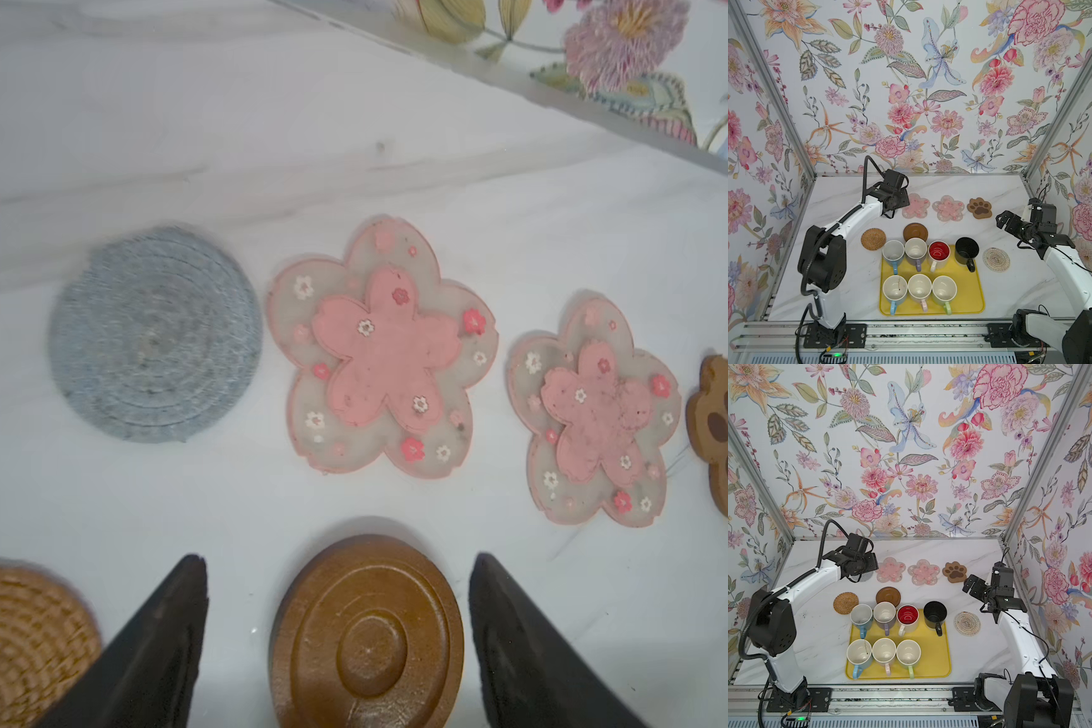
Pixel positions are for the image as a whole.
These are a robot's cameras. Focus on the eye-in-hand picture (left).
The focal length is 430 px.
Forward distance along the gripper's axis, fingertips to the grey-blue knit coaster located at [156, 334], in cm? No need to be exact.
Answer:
14 centimetres.
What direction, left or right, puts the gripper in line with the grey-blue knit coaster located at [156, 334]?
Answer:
Left for the grey-blue knit coaster located at [156, 334].
